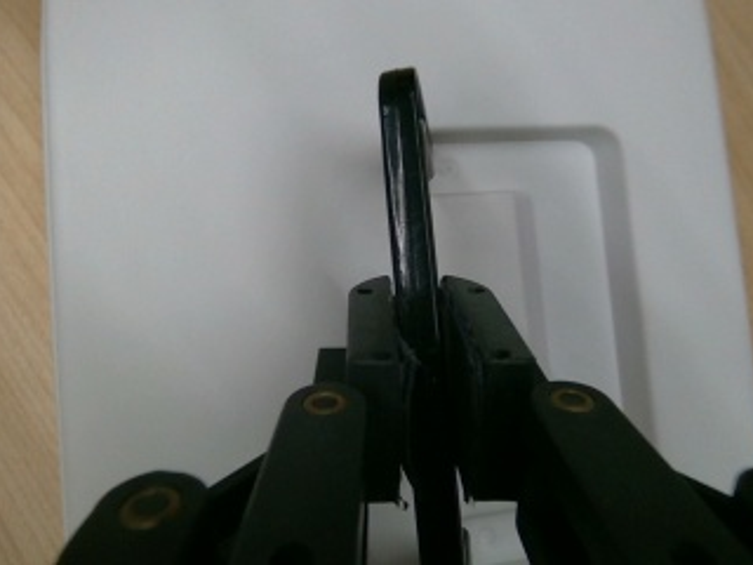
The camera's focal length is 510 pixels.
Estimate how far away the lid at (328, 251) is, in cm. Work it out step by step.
Physical size ~ 20.2 cm
Edges: (52, 267), (736, 229)
Size in pixels = sqrt((736 - 52)**2 + (267 - 229)**2) = 685 px
Depth = focal length * physical size / size in pixels = 510 * 20.2 / 685 = 15.0 cm
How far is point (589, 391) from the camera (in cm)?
7.1
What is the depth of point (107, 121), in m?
0.138
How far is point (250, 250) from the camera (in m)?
0.141
